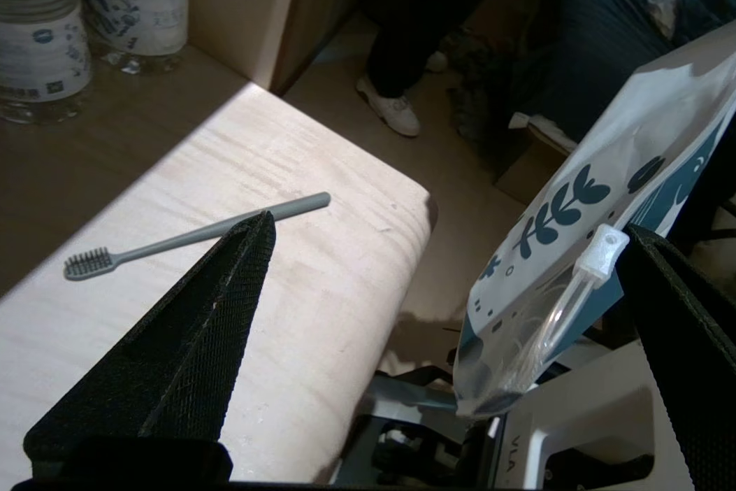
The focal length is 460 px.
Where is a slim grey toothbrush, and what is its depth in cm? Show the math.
Location: (193, 233)
Edge pixels: (63, 272), (327, 193)
Span in pixels = √((327 - 63)² + (272 - 193)²) = 276 px
Real span ≈ 17.8 cm
Distance = focal length · real span / span in pixels = 460 · 17.8 / 276 = 29.7 cm
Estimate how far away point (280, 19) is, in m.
0.348
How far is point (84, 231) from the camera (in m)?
0.278
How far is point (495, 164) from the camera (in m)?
1.725
